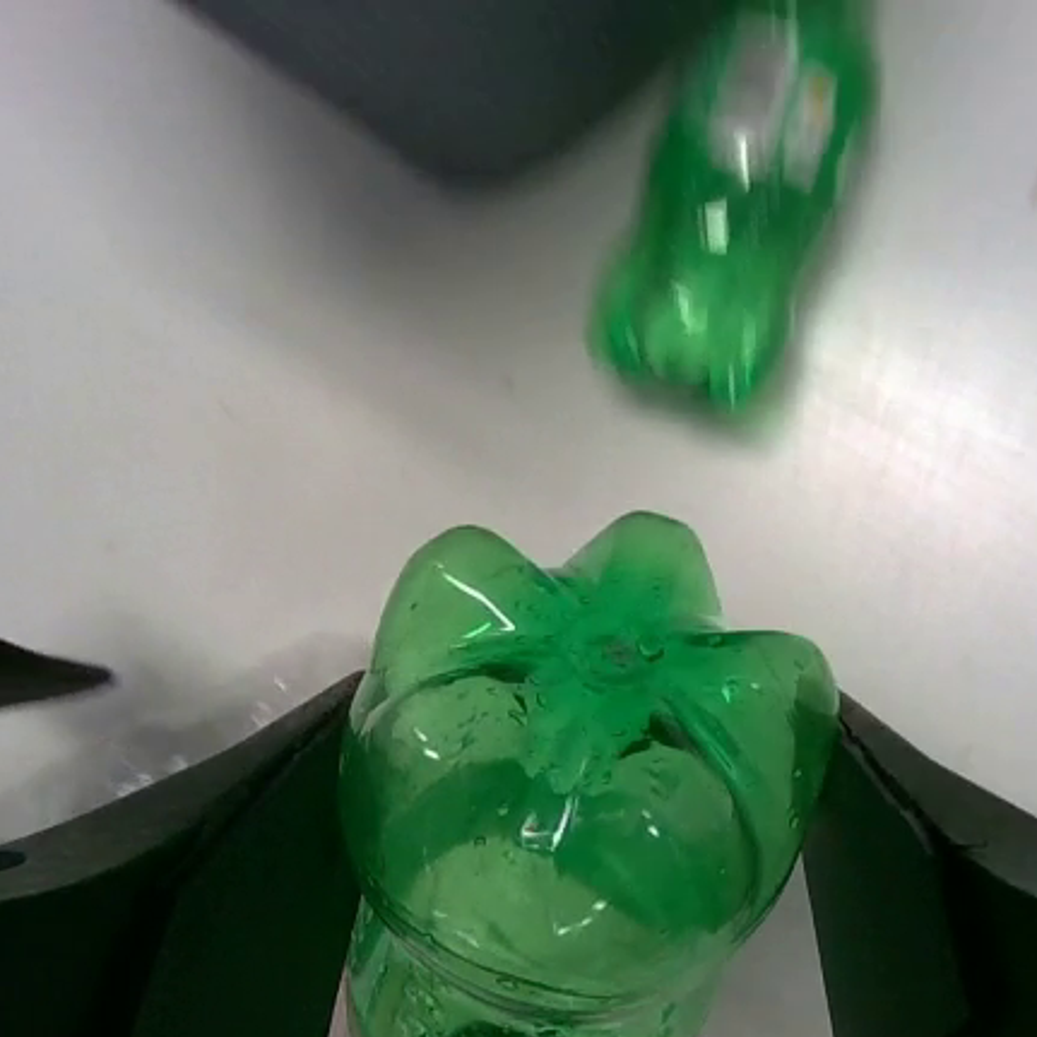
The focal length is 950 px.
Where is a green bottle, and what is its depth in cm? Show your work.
Position in the image: (696, 301)
Edge pixels: (656, 155), (829, 220)
Size in pixels = √((829 − 656)² + (220 − 155)²) = 185 px
Physical size ≈ 5.5 cm
Depth = focal length × physical size / size in pixels = 950 × 5.5 / 185 = 28.2 cm
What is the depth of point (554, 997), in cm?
10.4
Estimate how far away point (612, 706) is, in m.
0.110
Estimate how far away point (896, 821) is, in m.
0.090
